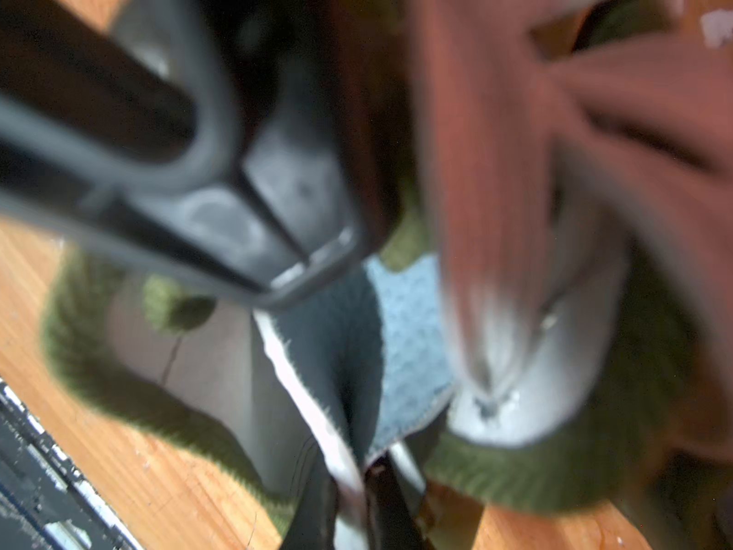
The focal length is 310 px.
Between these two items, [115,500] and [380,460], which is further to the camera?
[115,500]

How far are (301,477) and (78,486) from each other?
0.20 metres

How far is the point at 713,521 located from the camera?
0.283 feet

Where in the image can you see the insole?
[396,343]

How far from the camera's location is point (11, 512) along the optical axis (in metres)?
0.20

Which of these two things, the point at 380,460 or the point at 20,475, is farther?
the point at 20,475

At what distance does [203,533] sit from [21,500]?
0.13 m

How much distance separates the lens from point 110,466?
0.580 feet

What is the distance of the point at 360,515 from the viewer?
0.247ft

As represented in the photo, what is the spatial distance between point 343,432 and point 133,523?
0.21 meters

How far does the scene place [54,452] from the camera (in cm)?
18.2

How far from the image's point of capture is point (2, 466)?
190mm

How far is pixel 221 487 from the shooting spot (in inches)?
6.81

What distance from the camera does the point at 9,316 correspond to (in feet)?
0.50

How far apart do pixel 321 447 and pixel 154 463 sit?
0.509ft

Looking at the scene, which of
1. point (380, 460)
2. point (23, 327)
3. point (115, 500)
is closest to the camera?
point (380, 460)

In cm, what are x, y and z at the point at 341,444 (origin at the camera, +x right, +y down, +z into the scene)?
(-0.6, 3.9, 7.7)

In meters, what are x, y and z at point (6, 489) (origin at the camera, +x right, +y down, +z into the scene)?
(-0.239, 0.133, 0.195)
